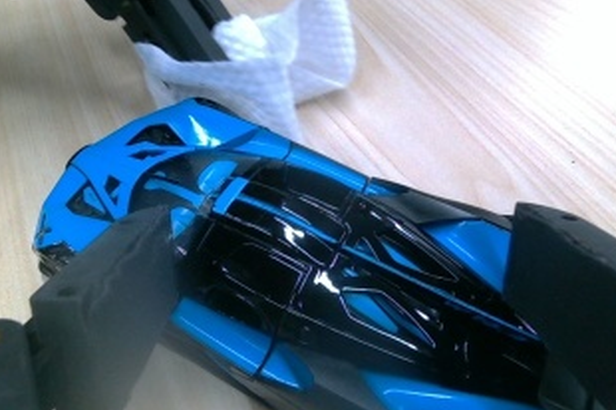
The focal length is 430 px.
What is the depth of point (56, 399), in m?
0.062
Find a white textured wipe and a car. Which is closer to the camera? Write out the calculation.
White textured wipe: pixel (297, 66), depth ≈ 16.8 cm
Car: pixel (344, 313), depth ≈ 9.2 cm
Depths: 9.2 < 16.8
Answer: car
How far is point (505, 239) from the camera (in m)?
0.104
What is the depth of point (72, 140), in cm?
16.3
